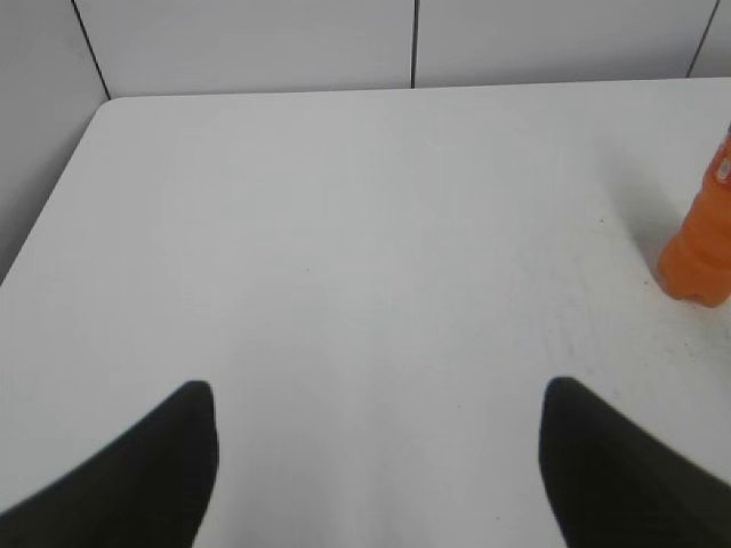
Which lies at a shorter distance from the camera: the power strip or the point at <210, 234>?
power strip not visible

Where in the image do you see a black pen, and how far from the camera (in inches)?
not in this picture

